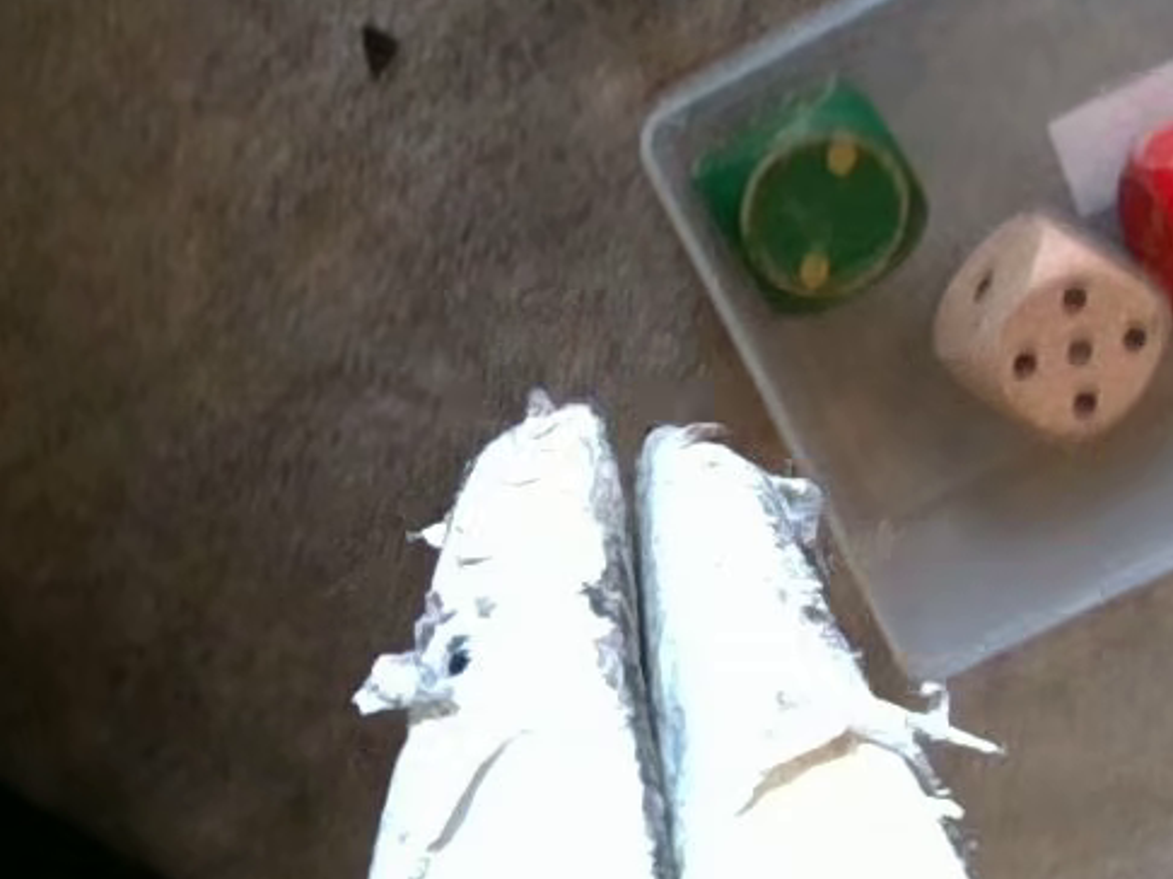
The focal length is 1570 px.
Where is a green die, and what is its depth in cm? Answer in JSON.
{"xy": [809, 189], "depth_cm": 41.1}
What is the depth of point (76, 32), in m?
0.454
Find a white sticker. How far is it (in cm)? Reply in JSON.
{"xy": [1099, 129], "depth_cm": 45.3}
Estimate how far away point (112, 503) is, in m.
0.509
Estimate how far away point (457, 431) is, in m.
0.497
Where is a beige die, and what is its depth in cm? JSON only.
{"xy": [1055, 310], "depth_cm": 42.3}
